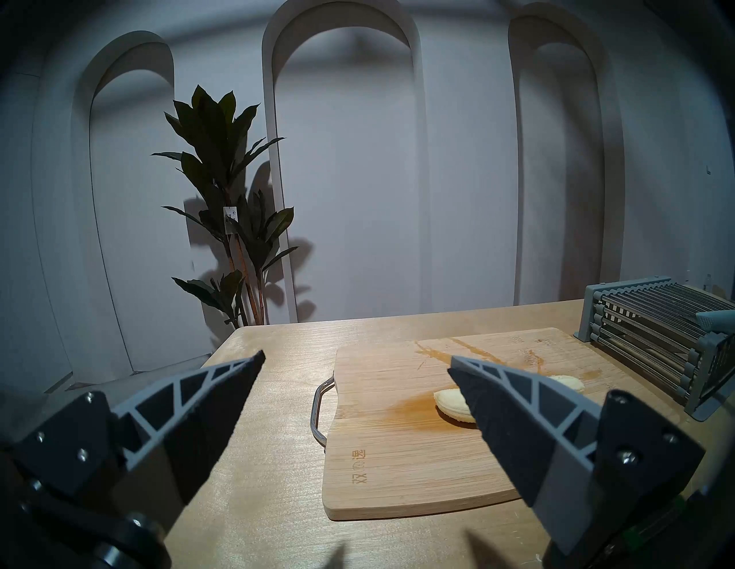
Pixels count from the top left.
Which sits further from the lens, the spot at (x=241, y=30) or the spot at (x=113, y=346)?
spot at (x=113, y=346)
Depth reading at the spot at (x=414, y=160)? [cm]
155.5
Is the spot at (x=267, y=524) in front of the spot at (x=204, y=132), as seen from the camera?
yes
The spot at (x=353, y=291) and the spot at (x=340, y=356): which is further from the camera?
spot at (x=353, y=291)
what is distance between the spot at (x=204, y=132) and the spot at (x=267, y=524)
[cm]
127.7
